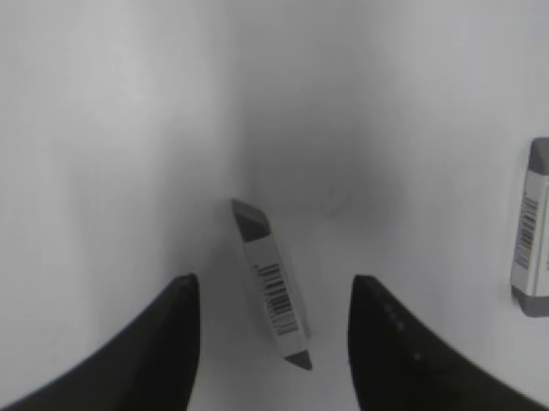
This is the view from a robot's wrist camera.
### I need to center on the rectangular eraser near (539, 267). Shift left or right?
right

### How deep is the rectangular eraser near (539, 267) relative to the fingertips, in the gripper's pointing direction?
4.9 centimetres

